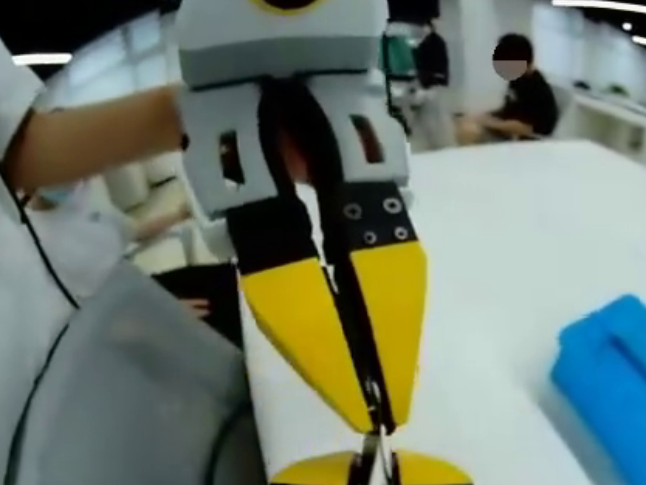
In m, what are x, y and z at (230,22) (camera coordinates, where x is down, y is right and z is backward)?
(-0.081, -0.036, -0.097)

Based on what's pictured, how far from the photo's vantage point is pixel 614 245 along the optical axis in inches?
14.12

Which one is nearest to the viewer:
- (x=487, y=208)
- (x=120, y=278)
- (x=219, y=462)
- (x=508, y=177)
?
(x=219, y=462)

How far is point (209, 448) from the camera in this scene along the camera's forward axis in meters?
0.224

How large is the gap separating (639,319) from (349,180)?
1.048 ft

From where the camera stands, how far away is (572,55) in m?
3.341

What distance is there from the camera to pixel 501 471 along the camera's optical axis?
17.0 centimetres

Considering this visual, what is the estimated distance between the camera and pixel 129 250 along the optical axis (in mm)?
1008

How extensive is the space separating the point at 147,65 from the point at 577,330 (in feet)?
16.332

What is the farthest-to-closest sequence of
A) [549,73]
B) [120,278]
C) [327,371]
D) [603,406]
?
[549,73], [120,278], [603,406], [327,371]

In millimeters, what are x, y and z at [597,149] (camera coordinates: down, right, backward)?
(-341, 846, -750)

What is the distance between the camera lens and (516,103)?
157.4cm

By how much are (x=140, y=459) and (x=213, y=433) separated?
0.080 metres

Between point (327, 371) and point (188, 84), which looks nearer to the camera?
point (327, 371)

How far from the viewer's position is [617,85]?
2983mm

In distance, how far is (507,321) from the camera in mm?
294

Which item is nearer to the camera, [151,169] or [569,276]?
[569,276]

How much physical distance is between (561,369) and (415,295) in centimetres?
22.5

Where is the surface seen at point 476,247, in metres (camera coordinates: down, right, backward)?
(0.002, 0.206, -0.412)

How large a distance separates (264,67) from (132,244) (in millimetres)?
1101

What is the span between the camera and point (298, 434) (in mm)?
236

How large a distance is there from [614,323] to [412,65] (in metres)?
1.705

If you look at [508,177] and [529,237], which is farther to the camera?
[508,177]
